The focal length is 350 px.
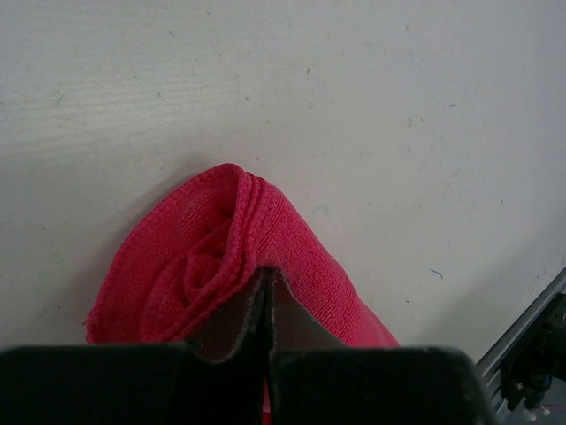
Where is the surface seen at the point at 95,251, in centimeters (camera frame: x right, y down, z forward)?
(-7.8, 1.5, 13.7)

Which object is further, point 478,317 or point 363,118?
point 478,317

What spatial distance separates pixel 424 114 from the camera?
26.2 cm

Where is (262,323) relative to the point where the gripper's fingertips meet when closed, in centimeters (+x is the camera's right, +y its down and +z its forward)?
(0.1, 0.4, -5.9)

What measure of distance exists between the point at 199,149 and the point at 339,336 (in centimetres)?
10.3

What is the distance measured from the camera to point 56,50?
12.4 centimetres

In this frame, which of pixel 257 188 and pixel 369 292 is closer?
pixel 257 188

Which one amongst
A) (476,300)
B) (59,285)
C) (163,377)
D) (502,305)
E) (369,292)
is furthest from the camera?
(502,305)

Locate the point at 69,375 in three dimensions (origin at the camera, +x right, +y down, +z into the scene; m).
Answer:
(-0.020, 0.015, 0.032)

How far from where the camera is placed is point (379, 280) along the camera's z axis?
24.8 cm

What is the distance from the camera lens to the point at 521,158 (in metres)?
0.38

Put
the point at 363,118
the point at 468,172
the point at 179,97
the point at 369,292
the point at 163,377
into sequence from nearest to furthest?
the point at 163,377, the point at 179,97, the point at 363,118, the point at 369,292, the point at 468,172

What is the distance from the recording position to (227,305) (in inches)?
3.94

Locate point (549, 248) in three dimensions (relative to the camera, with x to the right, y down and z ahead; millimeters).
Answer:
(354, 45, 462)

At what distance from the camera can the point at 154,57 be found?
14.4 cm

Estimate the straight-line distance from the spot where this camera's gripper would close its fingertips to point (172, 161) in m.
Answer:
0.07

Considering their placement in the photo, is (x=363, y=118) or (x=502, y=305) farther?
(x=502, y=305)

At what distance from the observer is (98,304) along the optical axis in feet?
0.43

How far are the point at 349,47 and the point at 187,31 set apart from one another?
0.338 ft

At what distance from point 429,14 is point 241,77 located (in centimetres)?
17.4

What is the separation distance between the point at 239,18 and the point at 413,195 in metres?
0.17

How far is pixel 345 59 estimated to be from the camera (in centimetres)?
20.8

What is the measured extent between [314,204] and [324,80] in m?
0.07

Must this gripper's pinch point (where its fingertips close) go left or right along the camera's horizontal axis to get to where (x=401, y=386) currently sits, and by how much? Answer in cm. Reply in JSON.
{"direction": "right", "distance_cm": 1.8}

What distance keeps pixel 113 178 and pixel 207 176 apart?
37 mm

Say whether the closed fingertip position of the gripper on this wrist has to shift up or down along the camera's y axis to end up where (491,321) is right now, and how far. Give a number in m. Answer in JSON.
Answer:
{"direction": "down", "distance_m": 0.091}

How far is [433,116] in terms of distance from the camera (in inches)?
10.59
